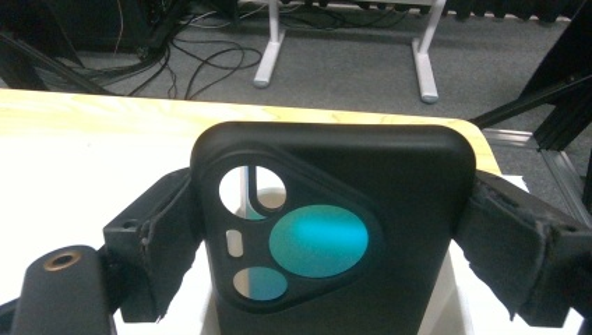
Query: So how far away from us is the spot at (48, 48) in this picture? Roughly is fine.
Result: 47 inches.
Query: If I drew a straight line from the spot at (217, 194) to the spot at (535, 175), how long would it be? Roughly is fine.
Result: 55 inches.
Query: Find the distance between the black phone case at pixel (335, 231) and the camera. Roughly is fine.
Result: 3 inches.
